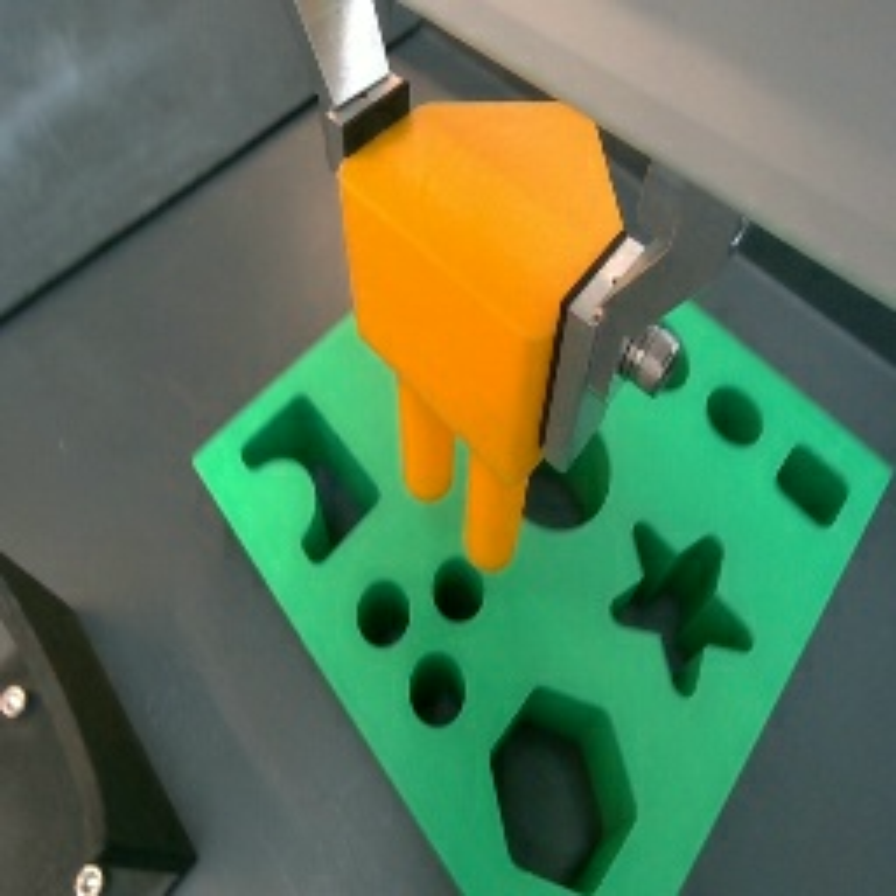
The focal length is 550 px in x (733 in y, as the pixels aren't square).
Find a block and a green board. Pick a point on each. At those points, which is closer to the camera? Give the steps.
Block: pixel (470, 225), depth ≈ 11.9 cm
Green board: pixel (638, 642), depth ≈ 21.7 cm
Comparison: 11.9 < 21.7
Answer: block
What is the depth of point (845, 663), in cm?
26.3
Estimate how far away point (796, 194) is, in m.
0.064
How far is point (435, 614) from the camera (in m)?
0.223
